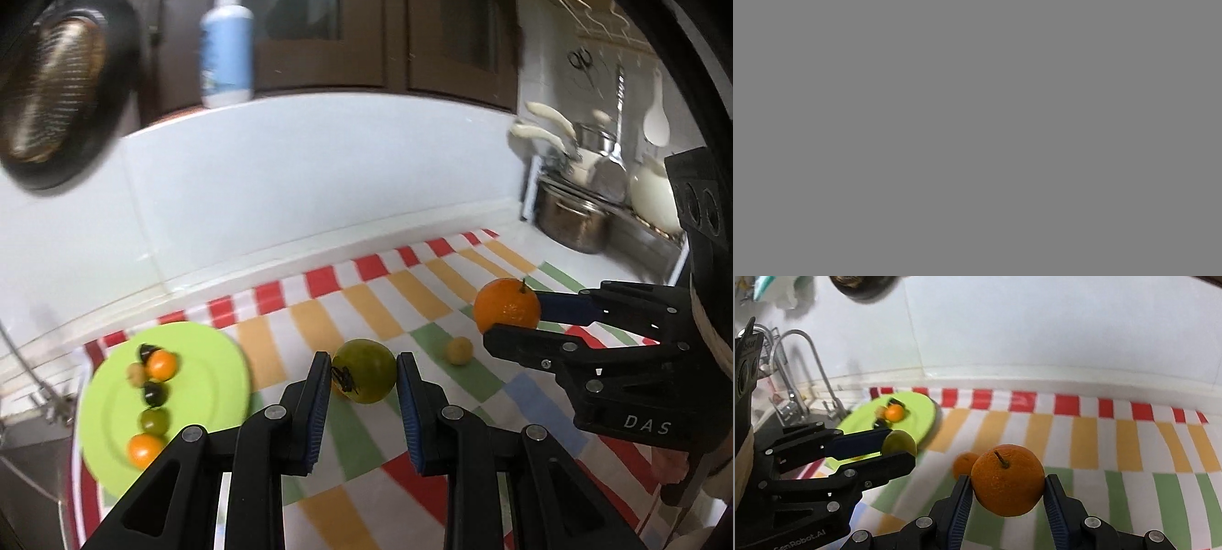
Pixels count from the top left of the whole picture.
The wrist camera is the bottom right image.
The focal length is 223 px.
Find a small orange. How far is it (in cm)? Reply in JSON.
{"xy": [965, 464], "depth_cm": 24.6}
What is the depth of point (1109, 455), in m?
0.274
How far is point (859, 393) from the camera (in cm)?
47.8
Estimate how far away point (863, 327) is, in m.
0.377
